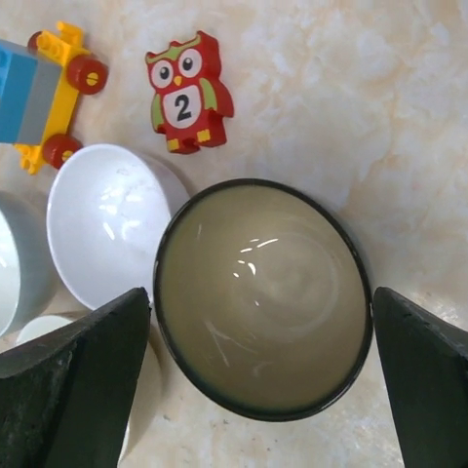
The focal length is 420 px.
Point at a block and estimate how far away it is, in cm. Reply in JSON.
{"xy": [49, 70], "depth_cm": 29.6}
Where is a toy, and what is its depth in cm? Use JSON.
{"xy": [193, 106], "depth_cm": 27.0}
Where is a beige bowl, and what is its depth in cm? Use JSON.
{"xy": [261, 288], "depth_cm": 28.3}
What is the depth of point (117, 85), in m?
0.320
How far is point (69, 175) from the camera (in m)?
0.283
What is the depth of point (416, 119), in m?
0.230
